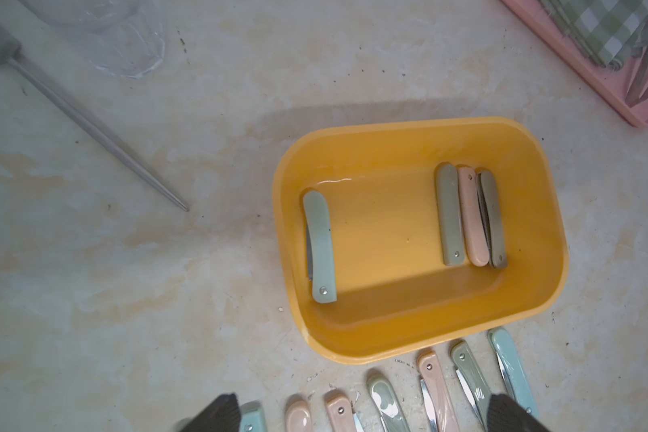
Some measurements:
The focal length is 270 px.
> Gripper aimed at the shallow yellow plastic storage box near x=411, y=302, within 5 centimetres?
no
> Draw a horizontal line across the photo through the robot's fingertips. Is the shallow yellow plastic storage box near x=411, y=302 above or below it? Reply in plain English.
In the photo, the shallow yellow plastic storage box near x=411, y=302 is above the robot's fingertips.
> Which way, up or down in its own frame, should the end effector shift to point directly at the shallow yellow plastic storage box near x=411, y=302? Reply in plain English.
For pointing at the shallow yellow plastic storage box near x=411, y=302, the required vertical shift in the gripper's frame is down.
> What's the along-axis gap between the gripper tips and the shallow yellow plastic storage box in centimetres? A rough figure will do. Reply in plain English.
Measured along the approach axis, the fingertips are short of the shallow yellow plastic storage box by 15 centimetres.
